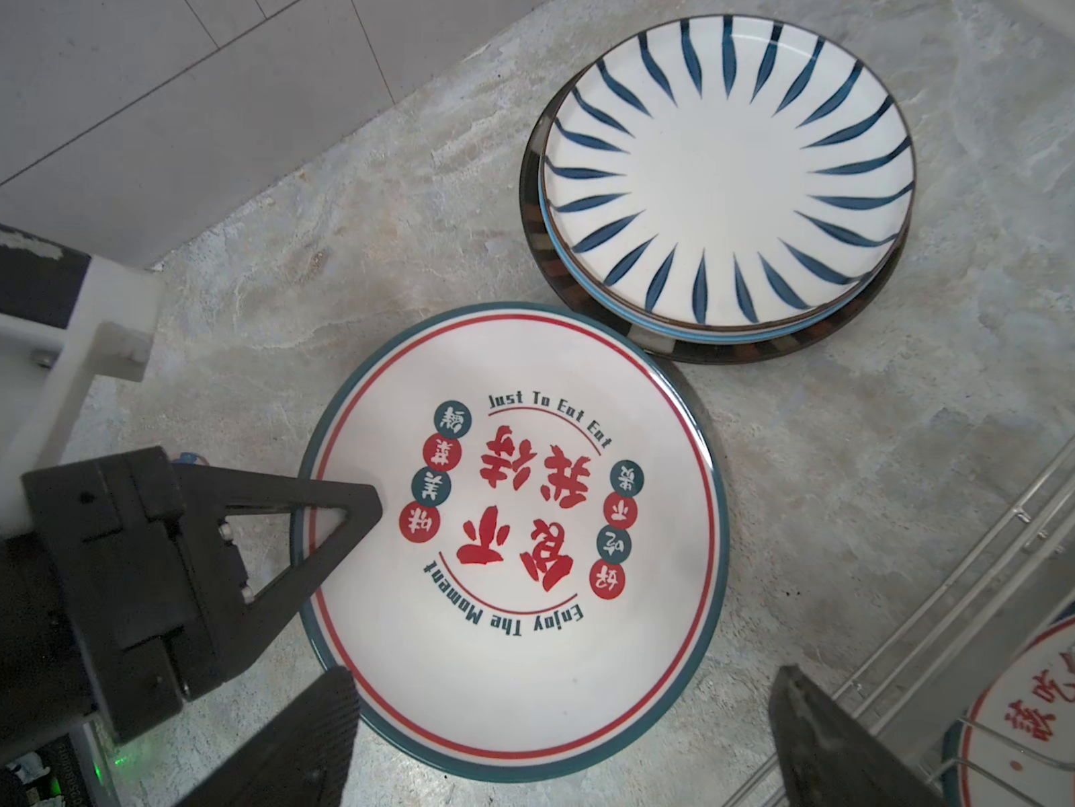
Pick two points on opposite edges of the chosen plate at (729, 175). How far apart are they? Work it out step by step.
Real size: about 20.3 cm
Edge pixels: (544, 151), (909, 206)
Apparent size = sqrt((909 - 544)^2 + (206 - 151)^2) = 369 px
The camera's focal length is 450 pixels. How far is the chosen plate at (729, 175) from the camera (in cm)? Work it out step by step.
Depth = focal length * real size / apparent size = 450 * 20.3 / 369 = 24.8 cm
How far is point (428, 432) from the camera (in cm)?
24.2
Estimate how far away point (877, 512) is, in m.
0.239
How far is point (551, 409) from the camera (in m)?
0.246
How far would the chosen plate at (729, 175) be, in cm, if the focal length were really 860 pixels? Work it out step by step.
Depth = focal length * real size / apparent size = 860 * 20.3 / 369 = 47.3 cm
